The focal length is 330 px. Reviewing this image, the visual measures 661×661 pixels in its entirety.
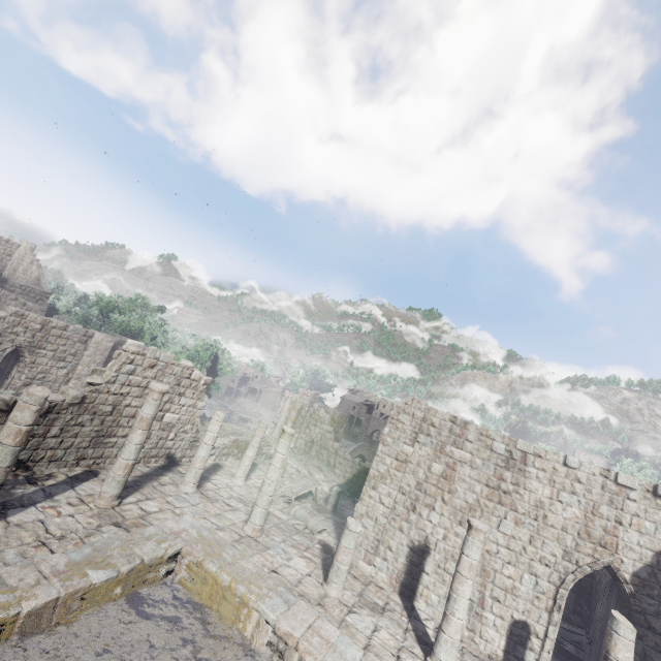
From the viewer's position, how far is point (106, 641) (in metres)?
6.62

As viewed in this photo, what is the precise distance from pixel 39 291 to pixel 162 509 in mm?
37028

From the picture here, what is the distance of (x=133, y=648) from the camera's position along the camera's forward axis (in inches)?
263

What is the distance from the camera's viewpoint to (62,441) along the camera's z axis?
11.4 metres

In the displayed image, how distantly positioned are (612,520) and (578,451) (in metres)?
80.0

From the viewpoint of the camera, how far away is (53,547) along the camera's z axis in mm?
8109

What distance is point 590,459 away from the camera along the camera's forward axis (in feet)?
235

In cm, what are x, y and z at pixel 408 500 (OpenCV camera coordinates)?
(307, 669, 1302)

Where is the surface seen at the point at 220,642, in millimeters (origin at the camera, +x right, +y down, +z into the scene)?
(-2493, 7082, 7492)

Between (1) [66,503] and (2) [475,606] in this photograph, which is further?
(2) [475,606]

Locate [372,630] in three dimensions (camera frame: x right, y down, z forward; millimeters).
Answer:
(1210, 8681, 9562)

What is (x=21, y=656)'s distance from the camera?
5.85m

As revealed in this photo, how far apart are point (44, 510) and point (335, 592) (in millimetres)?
8828

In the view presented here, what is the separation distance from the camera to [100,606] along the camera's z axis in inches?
286

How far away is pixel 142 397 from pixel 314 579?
31.2 feet

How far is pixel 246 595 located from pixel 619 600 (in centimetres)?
1174

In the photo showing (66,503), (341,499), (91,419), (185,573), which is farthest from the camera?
(341,499)

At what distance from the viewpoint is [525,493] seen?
11797mm

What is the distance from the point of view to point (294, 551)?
12.2 m

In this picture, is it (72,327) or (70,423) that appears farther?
(72,327)

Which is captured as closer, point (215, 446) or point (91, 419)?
point (91, 419)

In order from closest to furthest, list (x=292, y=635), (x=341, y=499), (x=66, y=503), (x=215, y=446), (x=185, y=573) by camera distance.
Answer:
(x=292, y=635) → (x=185, y=573) → (x=66, y=503) → (x=215, y=446) → (x=341, y=499)

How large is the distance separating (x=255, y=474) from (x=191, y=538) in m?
9.62
